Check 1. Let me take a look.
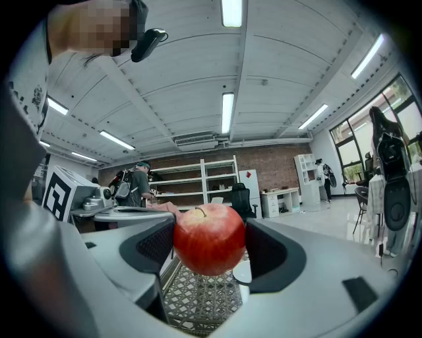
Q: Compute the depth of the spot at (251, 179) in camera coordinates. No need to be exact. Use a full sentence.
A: The spot at (251, 179) appears at a camera distance of 2.5 m.
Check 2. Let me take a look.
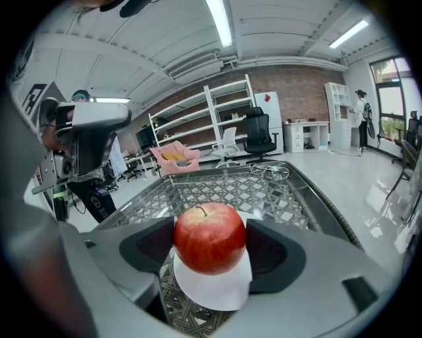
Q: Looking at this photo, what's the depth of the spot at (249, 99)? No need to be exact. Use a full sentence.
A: The distance between the lens and the spot at (249, 99) is 1.7 m.
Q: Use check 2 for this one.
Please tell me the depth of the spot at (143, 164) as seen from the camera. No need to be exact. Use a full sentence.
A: Measured from the camera, the spot at (143, 164) is 3.2 m away.
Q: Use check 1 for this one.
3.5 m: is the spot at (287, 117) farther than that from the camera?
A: No.
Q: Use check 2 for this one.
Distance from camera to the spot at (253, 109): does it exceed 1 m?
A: Yes.
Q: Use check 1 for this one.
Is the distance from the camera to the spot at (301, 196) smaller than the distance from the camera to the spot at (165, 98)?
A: No.
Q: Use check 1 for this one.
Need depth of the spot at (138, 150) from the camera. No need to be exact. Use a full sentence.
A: From the lens, the spot at (138, 150) is about 3.1 m away.
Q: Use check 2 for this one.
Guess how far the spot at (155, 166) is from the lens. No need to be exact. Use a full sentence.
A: The image puts the spot at (155, 166) at a depth of 3.0 m.
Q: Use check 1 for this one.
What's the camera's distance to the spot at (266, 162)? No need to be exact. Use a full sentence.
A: The spot at (266, 162) is at a depth of 3.1 m.
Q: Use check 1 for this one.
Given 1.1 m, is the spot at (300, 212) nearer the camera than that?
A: No.
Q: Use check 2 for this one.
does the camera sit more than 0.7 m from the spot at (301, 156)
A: Yes.
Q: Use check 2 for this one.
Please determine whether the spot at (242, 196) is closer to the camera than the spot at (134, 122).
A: Yes.
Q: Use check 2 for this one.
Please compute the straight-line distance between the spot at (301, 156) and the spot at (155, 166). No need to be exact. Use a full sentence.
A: The actual distance between the spot at (301, 156) and the spot at (155, 166) is close to 3.9 m.
